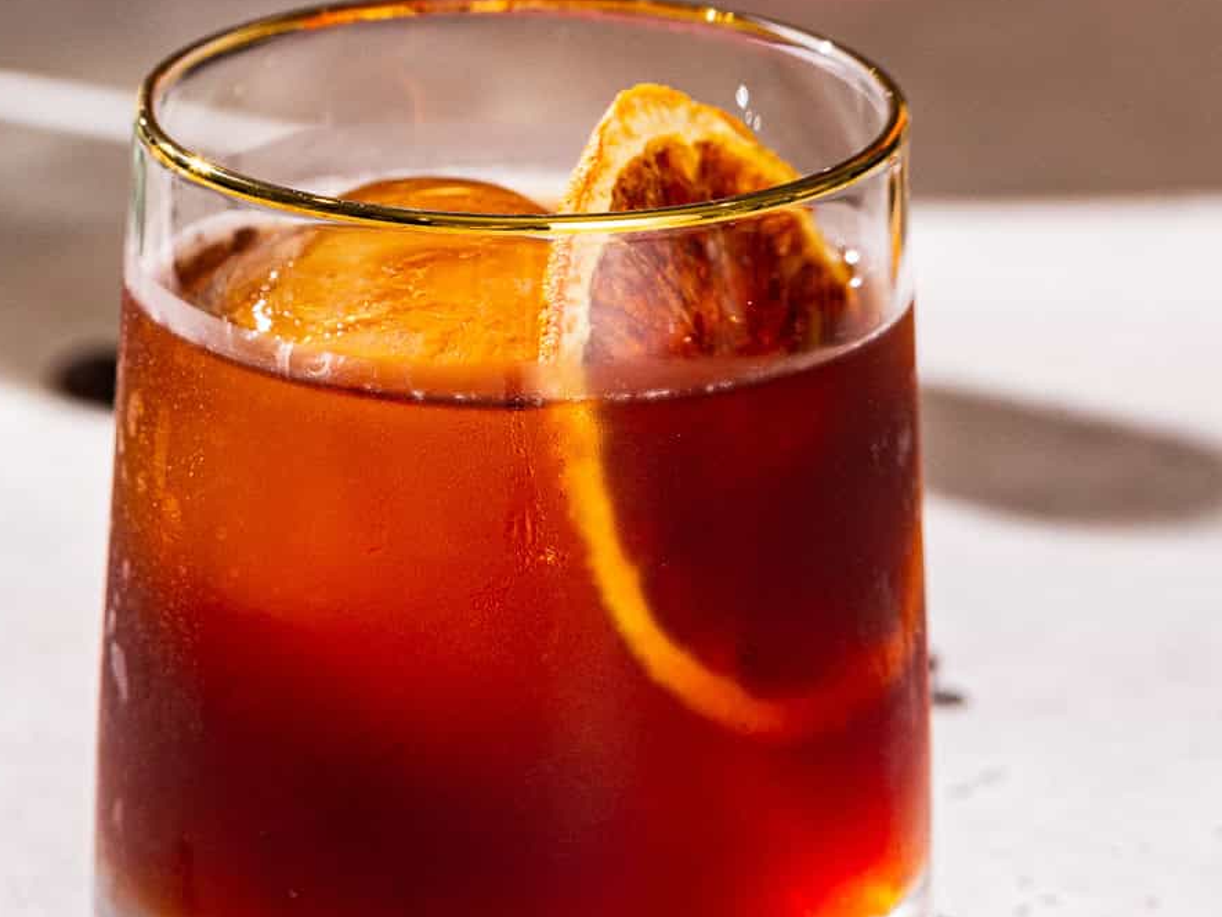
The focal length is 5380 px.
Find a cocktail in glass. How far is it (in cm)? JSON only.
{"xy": [516, 562], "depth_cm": 50.4}
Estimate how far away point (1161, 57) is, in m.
0.915
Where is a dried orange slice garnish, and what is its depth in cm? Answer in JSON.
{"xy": [686, 318], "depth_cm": 50.2}
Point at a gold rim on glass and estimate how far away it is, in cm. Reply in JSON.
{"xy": [514, 4], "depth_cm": 55.6}
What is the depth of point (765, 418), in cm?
50.8
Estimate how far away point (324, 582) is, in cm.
51.0
